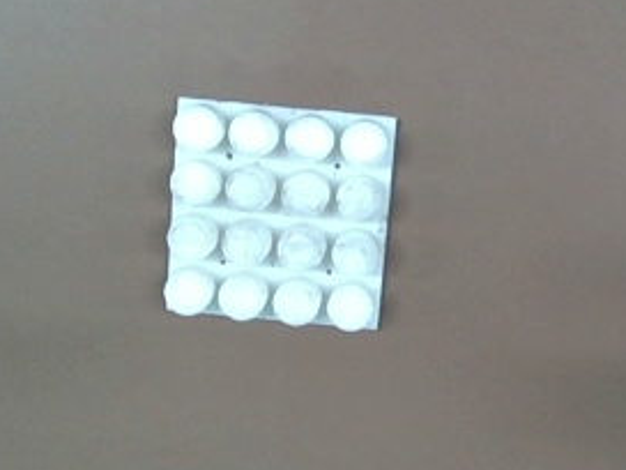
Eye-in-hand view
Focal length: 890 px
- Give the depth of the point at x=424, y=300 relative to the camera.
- 53 cm
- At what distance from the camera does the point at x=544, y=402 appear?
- 53 cm
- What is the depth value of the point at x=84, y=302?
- 56 cm
